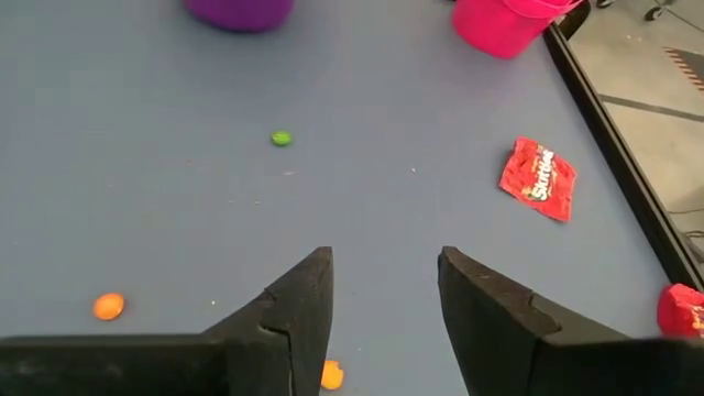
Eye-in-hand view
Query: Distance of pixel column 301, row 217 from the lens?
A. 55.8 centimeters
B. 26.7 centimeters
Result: B
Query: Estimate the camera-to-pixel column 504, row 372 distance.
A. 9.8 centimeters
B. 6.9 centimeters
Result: B
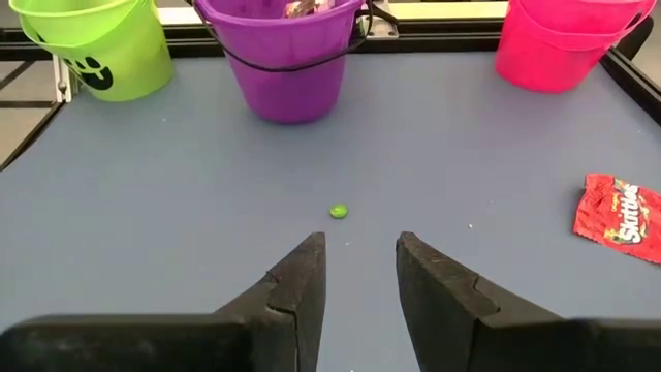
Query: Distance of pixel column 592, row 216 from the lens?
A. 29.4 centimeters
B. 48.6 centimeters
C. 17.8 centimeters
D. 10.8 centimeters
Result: A
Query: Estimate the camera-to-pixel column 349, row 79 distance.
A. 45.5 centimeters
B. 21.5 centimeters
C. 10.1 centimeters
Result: A
